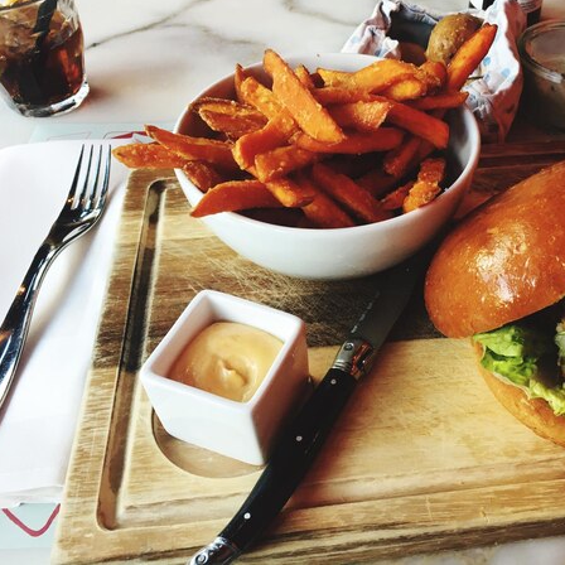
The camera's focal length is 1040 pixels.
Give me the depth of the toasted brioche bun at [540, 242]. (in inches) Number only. 16.7
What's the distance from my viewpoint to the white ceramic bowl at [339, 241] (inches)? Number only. 17.3
